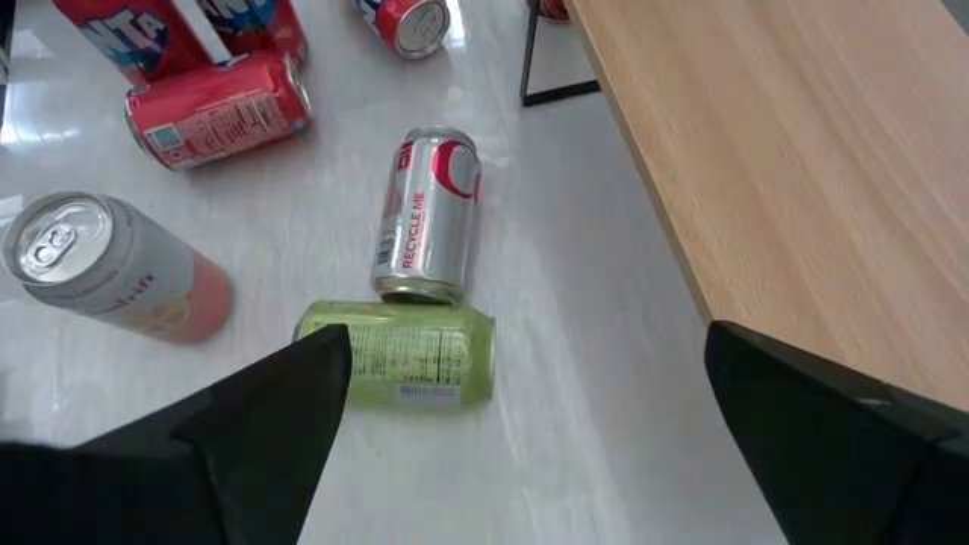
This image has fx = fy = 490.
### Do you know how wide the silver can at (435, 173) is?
about 5.8 cm

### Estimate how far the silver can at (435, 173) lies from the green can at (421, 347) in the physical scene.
about 11.6 cm

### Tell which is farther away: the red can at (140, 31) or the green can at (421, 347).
the red can

